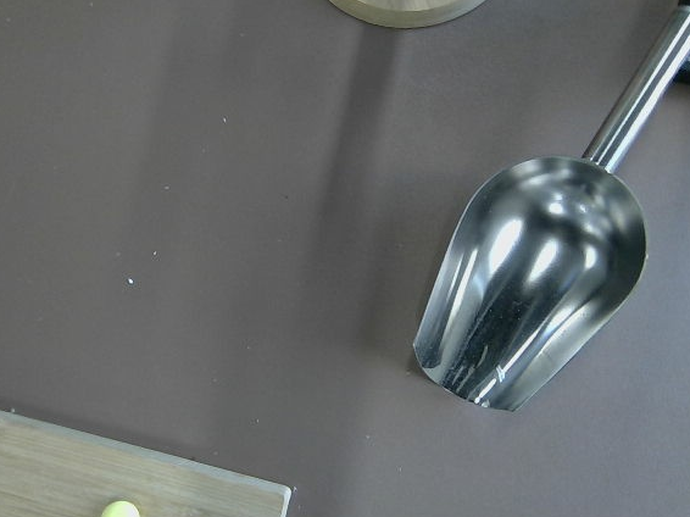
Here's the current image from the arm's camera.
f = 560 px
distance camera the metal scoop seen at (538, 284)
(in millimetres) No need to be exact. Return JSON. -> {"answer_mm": 313}
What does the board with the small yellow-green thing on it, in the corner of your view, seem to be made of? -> Wood, or something wood-like
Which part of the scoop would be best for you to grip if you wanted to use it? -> Its long, straight handle
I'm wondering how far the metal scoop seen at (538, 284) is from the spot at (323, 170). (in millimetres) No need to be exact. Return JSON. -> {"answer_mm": 145}
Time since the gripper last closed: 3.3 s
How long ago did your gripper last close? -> 3.3 s
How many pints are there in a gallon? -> 8 pints
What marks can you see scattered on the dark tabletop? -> Small white specks
